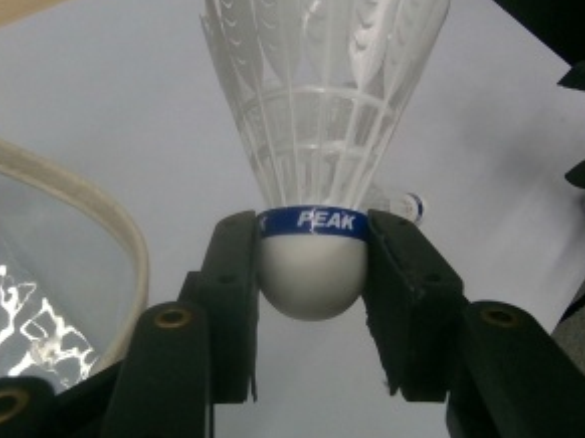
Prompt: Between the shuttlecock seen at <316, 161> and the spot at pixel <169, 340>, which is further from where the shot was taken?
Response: shuttlecock seen at <316, 161>

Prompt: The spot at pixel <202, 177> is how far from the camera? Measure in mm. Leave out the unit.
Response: 347

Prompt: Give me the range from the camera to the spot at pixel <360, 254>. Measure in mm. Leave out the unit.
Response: 94

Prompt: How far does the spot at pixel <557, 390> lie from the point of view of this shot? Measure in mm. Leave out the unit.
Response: 56

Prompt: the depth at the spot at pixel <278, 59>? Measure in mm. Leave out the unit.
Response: 88

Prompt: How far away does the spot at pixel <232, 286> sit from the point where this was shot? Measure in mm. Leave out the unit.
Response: 73

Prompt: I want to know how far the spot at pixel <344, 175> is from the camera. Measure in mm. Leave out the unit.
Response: 93

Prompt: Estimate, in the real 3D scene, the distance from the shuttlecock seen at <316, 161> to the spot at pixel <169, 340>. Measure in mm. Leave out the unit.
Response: 48

